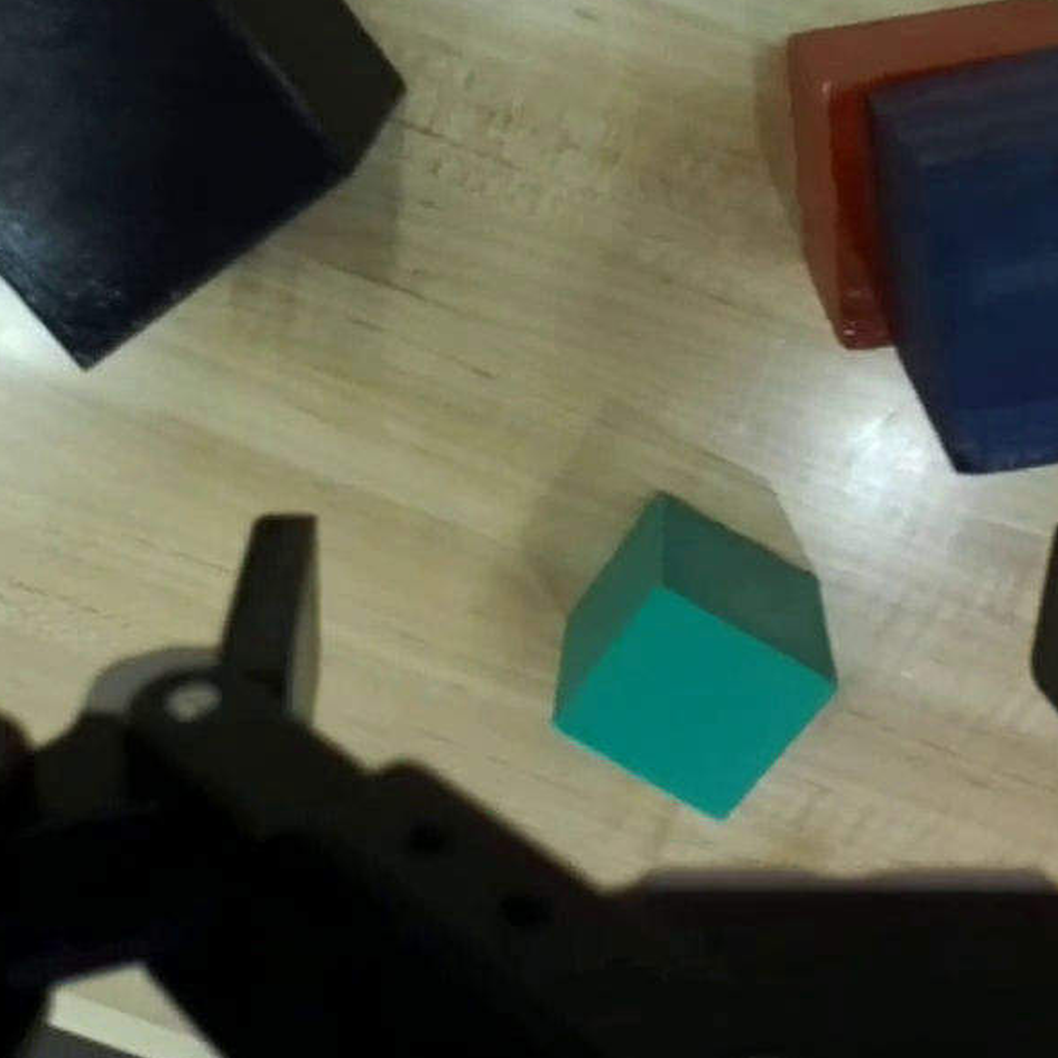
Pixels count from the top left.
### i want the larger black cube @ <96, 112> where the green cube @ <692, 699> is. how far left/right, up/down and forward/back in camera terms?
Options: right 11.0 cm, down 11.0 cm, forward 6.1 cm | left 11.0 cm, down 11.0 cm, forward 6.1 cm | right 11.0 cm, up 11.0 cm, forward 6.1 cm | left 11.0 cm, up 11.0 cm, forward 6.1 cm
right 11.0 cm, down 11.0 cm, forward 6.1 cm

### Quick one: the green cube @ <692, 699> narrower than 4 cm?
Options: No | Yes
No

